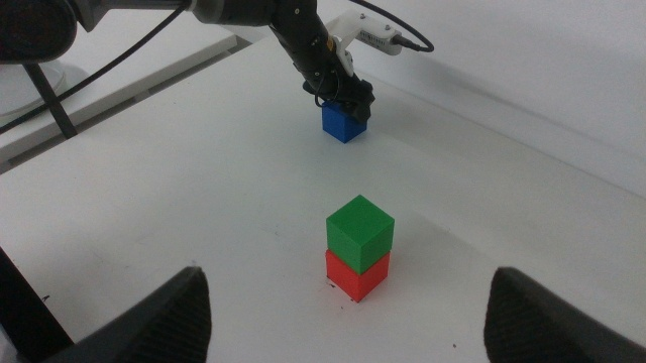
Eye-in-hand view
How far are the tips of the gripper jaws from the green cube?
Answer: roughly 33.7 cm
